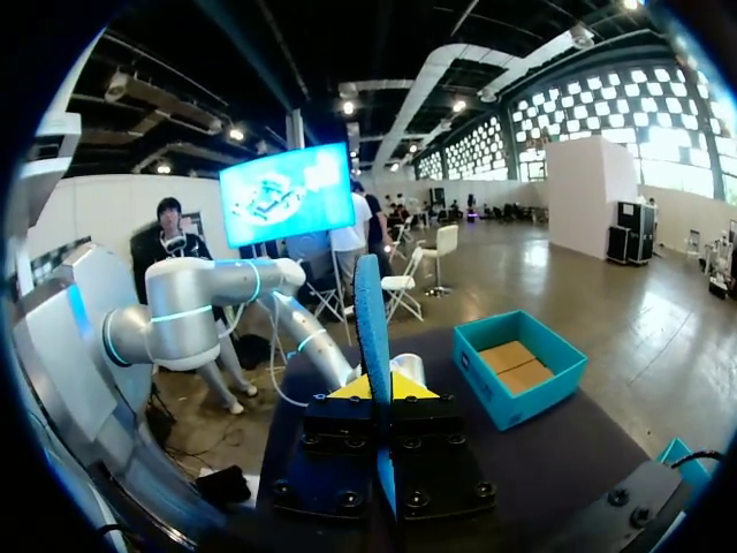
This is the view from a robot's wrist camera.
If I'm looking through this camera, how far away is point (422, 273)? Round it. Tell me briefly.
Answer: Point (422, 273) lies at roughly 417 cm from the camera.
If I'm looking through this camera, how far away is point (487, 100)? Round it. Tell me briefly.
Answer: Point (487, 100) lies at roughly 472 cm from the camera.
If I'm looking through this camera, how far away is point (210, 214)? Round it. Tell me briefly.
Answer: Point (210, 214) lies at roughly 318 cm from the camera.
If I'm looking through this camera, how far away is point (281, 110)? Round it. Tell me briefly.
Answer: Point (281, 110) lies at roughly 419 cm from the camera.
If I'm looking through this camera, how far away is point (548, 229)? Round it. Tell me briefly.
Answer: Point (548, 229) lies at roughly 571 cm from the camera.
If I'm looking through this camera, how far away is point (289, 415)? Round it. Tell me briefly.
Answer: Point (289, 415) lies at roughly 65 cm from the camera.
